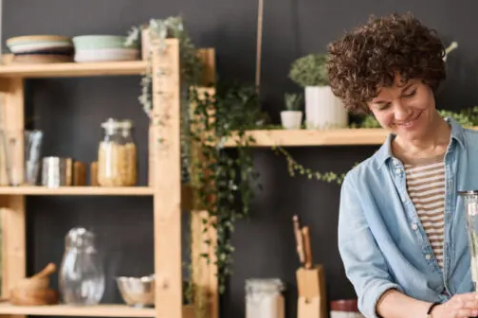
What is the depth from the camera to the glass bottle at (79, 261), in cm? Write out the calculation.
Opposite edges: (82, 227), (81, 305)
Real size parallel to the image plane ≈ 31.7 cm
Apparent size = √((82 − 81)² + (305 − 227)²) = 78 px
Focal length ≈ 1010 px
Depth = focal length × real size / apparent size = 1010 × 31.7 / 78 = 410.5 cm
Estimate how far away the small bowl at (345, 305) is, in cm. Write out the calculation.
Opposite edges: (330, 305), (357, 305)
Real size parallel to the image plane ≈ 10.5 cm
Apparent size = 357 − 330 = 27 px
Depth = focal length × real size / apparent size = 1010 × 10.5 / 27 = 392.8 cm
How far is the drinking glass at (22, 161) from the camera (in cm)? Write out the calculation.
Opposite edges: (25, 130), (25, 184)
Real size parallel to the image plane ≈ 22.5 cm
Apparent size = 184 − 130 = 54 px
Depth = focal length × real size / apparent size = 1010 × 22.5 / 54 = 420.8 cm
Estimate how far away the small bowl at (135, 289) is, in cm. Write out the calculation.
Opposite edges: (116, 285), (154, 285)
Real size parallel to the image plane ≈ 15.0 cm
Apparent size = 154 − 116 = 38 px
Depth = focal length × real size / apparent size = 1010 × 15.0 / 38 = 398.7 cm
